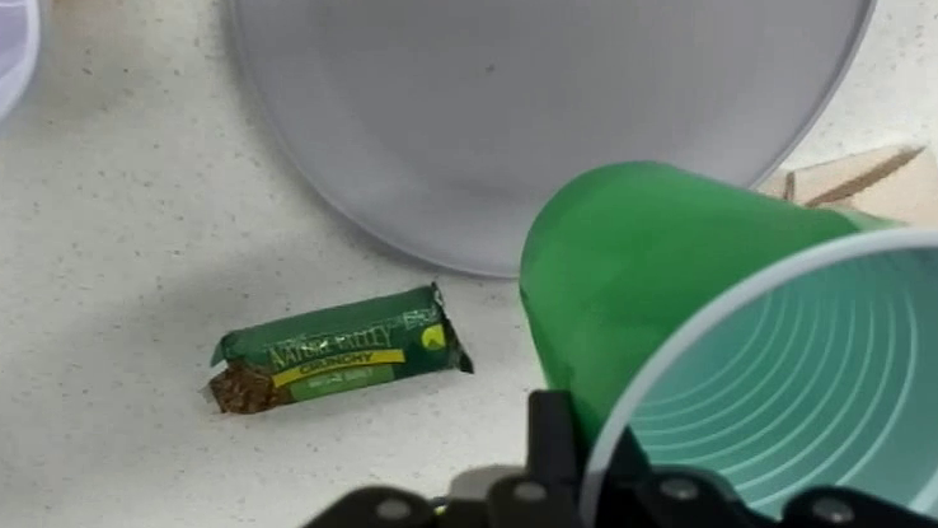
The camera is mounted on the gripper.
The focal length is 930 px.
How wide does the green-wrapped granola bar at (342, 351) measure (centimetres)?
4.2
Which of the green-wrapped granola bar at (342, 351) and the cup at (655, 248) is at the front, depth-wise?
cup
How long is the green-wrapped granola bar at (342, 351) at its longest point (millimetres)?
117
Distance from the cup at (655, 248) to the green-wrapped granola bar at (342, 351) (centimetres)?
30.5
